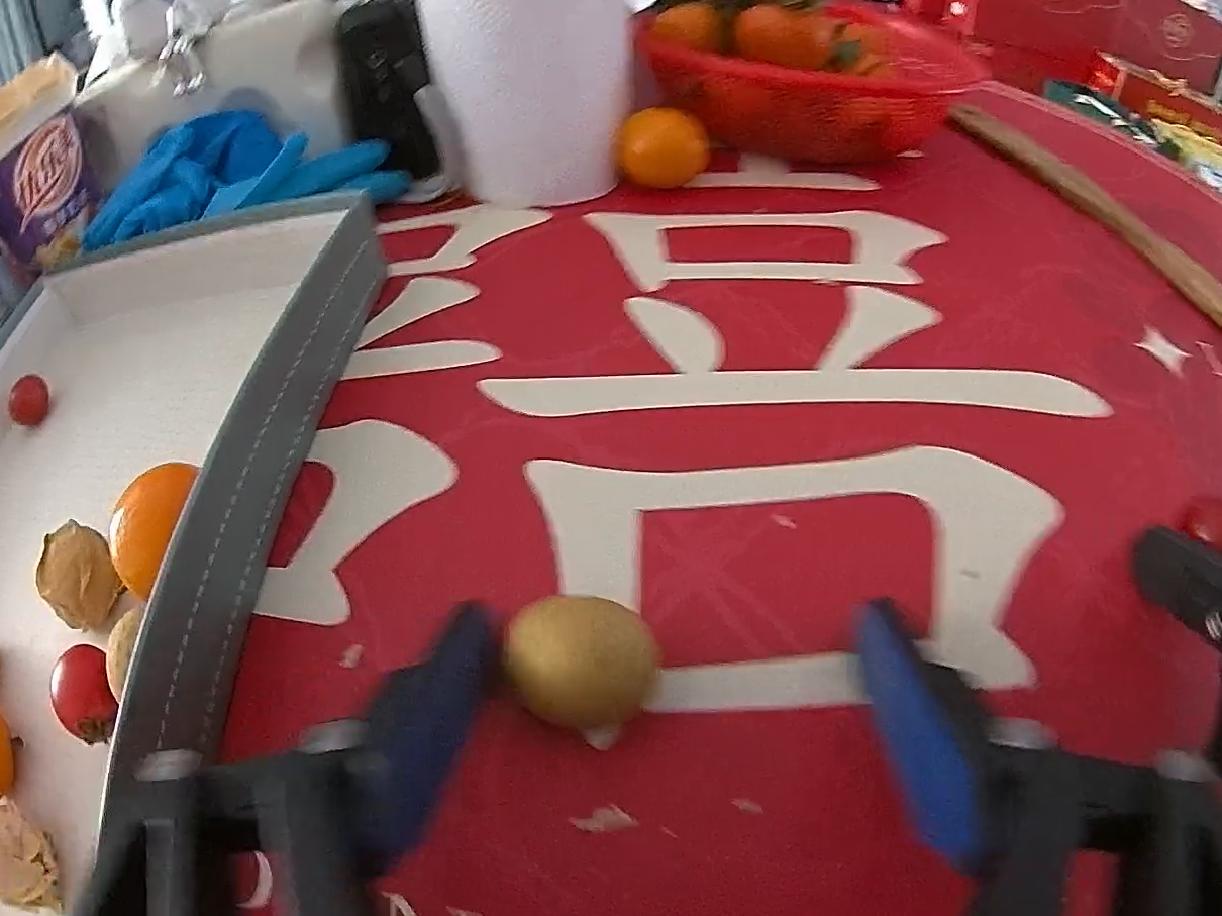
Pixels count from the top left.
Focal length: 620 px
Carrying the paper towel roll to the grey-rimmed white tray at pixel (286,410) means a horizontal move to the left in the frame.
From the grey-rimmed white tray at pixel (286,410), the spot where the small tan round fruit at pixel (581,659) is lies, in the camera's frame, 8.3 cm to the right, 4.5 cm down and 3.8 cm back.
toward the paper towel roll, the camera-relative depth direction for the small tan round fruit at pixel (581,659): farther
